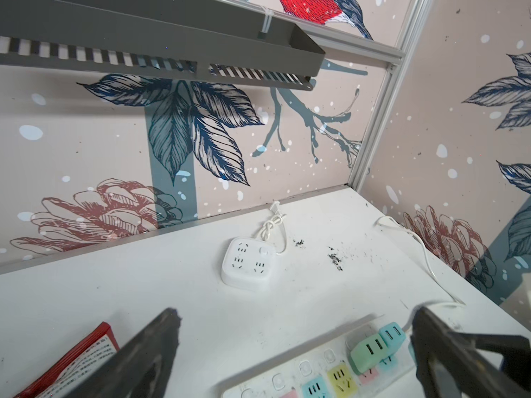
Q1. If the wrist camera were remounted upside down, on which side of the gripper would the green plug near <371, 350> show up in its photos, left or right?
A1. Left.

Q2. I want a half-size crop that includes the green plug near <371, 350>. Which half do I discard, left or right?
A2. Left.

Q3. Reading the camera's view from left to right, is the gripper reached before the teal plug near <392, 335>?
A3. Yes.

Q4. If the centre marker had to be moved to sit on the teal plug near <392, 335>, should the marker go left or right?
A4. Right.

